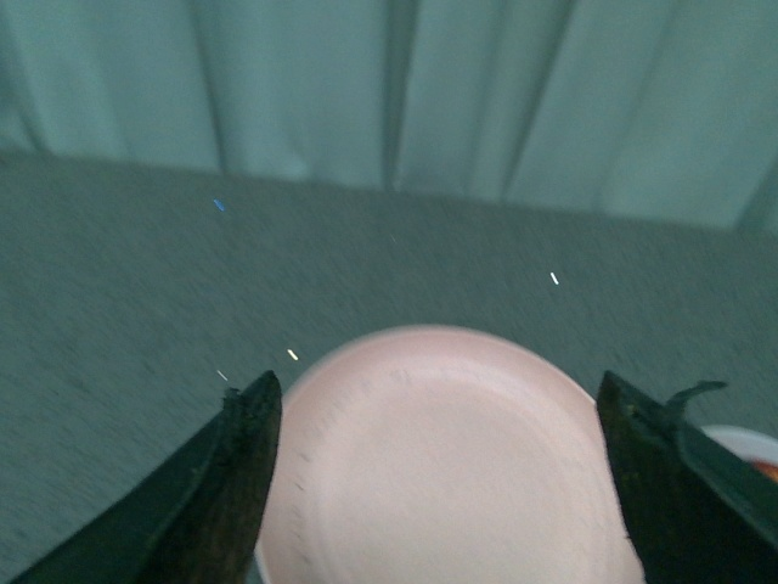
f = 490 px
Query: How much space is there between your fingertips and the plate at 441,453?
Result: Approximately 0.233 m.
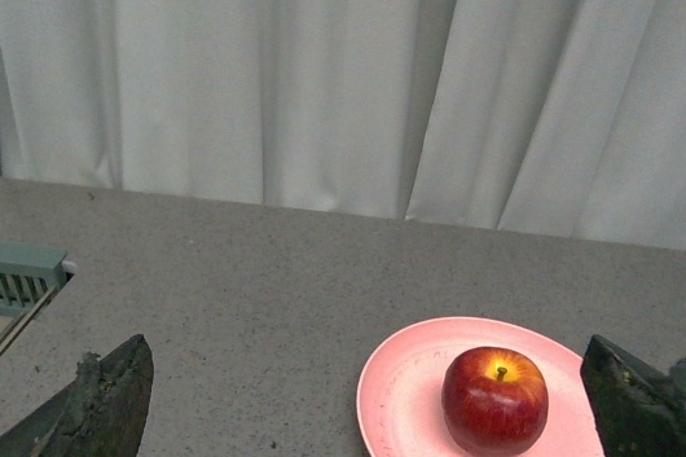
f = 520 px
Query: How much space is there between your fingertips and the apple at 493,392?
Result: Approximately 0.300 m.
